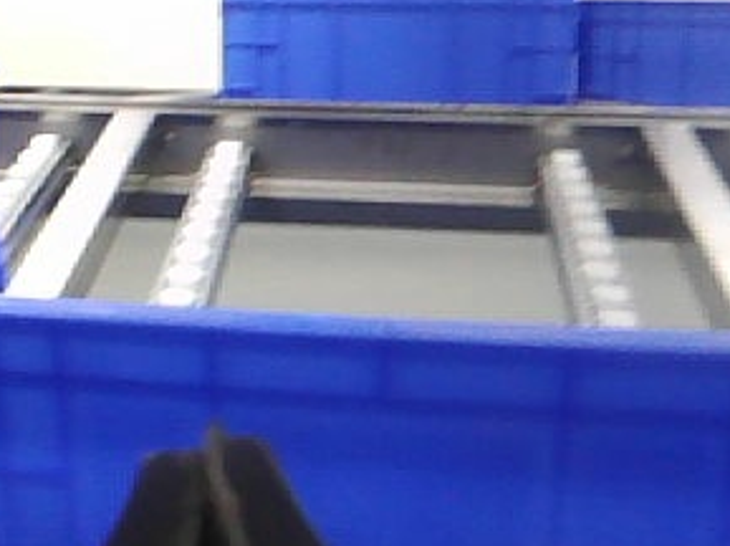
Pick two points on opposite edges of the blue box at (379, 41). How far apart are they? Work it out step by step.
Real size ≈ 41.8 cm
Edge pixels: (223, 41), (577, 41)
Size in the image = 577 − 223 = 354 px
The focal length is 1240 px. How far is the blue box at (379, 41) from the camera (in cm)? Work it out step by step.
Depth = focal length × real size / size in the image = 1240 × 41.8 / 354 = 146.4 cm
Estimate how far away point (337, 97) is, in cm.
150.6
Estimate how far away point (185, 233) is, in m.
0.975
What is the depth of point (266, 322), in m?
0.495
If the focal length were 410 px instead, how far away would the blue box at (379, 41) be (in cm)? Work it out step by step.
Depth = focal length × real size / size in the image = 410 × 41.8 / 354 = 48.4 cm
